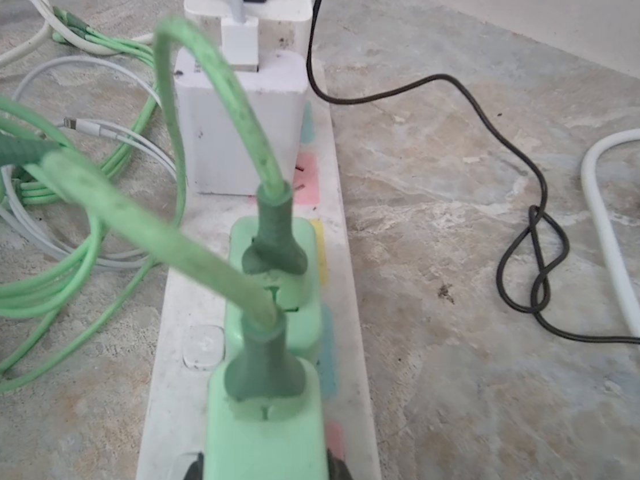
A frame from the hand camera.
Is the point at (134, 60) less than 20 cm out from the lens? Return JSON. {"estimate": false}
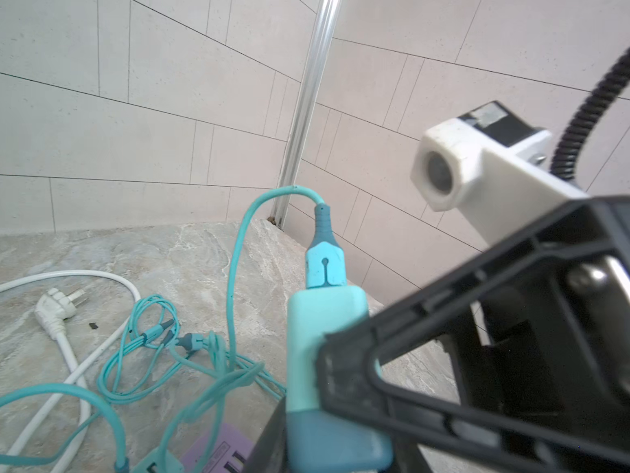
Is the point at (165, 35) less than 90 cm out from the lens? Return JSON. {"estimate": true}
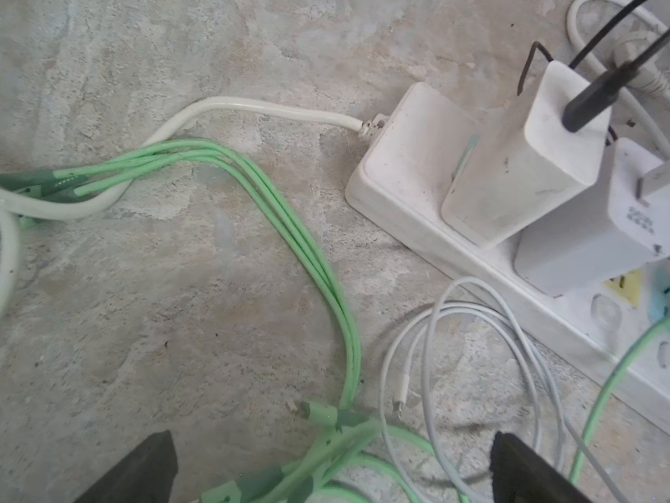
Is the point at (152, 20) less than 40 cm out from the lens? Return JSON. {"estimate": true}
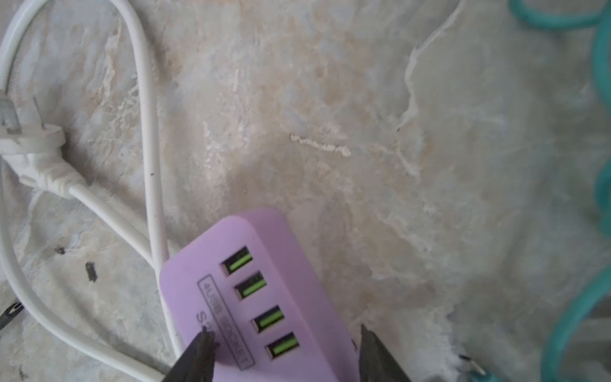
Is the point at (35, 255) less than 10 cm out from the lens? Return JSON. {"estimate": false}
